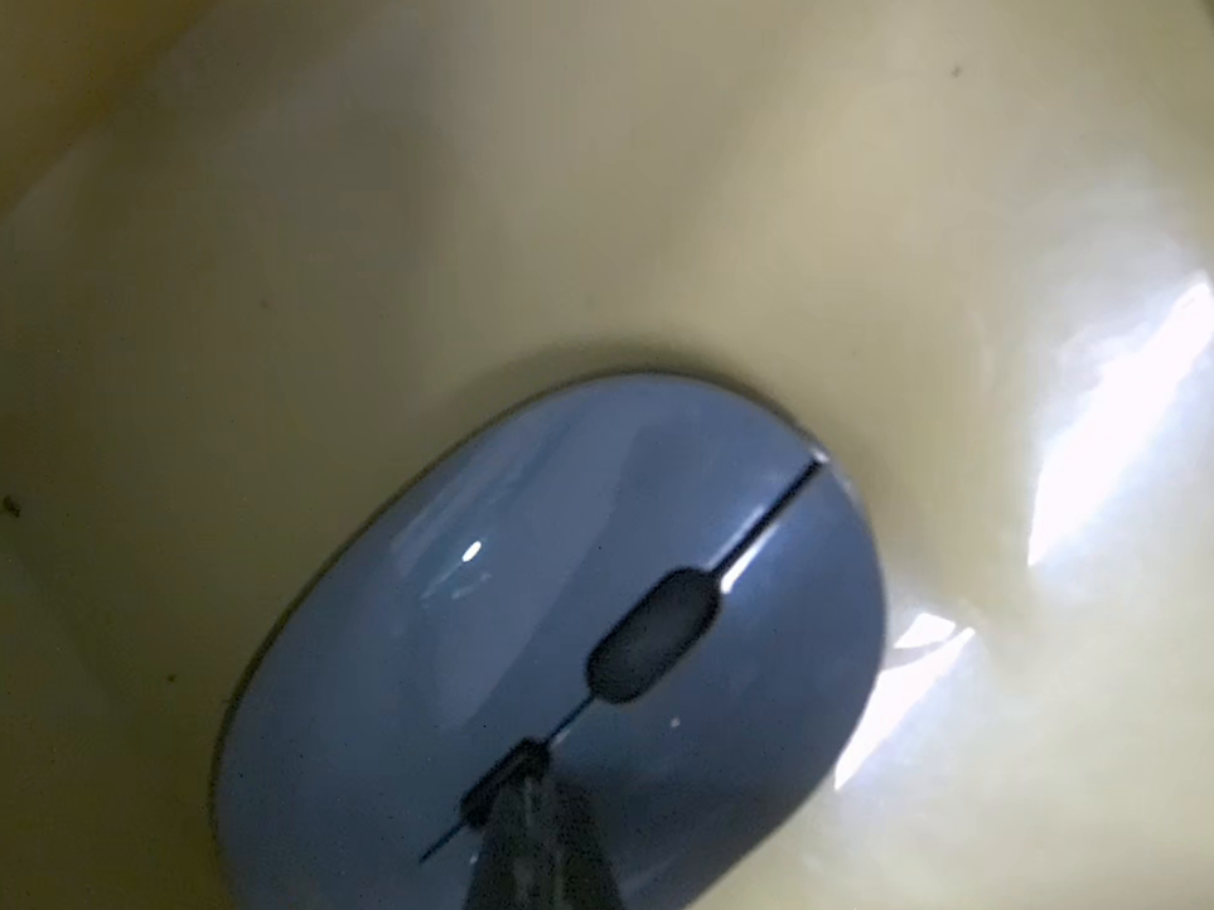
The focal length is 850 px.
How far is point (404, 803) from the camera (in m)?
0.117
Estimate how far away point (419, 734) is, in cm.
11.6
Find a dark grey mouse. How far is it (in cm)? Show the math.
Pixel: (610, 590)
Edges: (379, 516), (710, 885)
Span in the image = √((710 - 379)² + (885 - 516)²) = 496 px
Real span ≈ 6.6 cm
Distance from the camera = focal length · real span / span in the image = 850 · 6.6 / 496 = 11.3 cm
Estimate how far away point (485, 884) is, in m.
0.077
